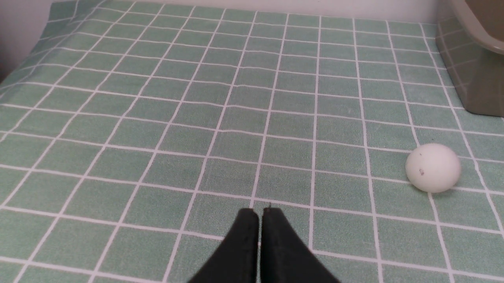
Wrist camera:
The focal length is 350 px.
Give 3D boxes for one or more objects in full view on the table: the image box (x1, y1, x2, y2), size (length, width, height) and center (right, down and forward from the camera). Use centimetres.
1. white ball: [406, 143, 461, 193], [3.6, 2.9, 3.5], [14.5, 2.5, 29.0] cm

